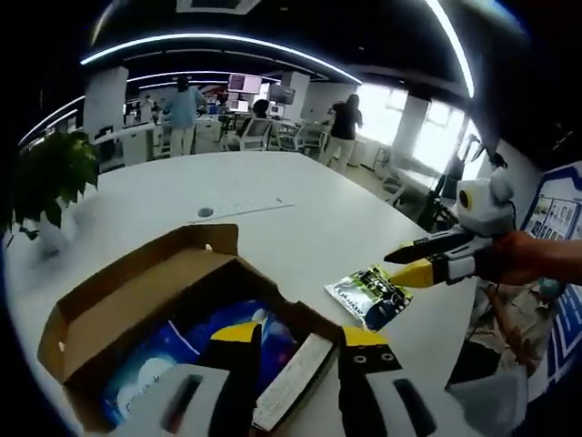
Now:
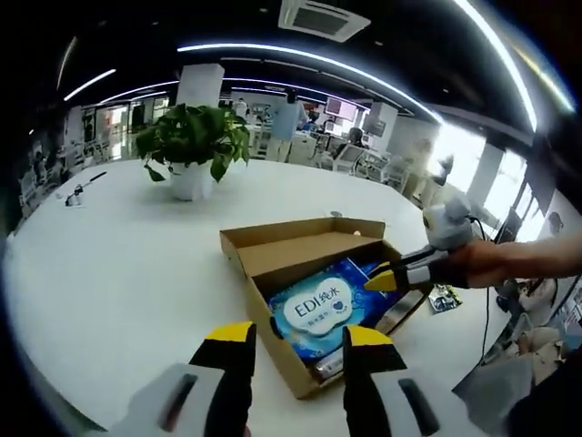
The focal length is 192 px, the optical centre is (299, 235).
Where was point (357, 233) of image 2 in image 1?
[209, 248]
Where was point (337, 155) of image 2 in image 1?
[243, 132]
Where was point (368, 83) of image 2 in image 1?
[276, 53]
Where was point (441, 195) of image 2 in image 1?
[365, 152]
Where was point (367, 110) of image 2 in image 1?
[278, 82]
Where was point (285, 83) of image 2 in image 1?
[191, 70]
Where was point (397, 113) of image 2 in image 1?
[310, 79]
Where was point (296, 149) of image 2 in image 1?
[200, 136]
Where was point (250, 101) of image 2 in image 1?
[157, 97]
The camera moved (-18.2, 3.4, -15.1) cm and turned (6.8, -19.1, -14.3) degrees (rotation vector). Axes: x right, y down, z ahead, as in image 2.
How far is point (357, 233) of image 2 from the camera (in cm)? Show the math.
Match in image 1: (209, 248)
Lens distortion: too large to triangulate
Depth by eye ≈ 43.7 cm
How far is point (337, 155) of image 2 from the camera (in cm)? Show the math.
Match in image 1: (243, 132)
Lens distortion: too large to triangulate
Depth by eye ≈ 240.5 cm
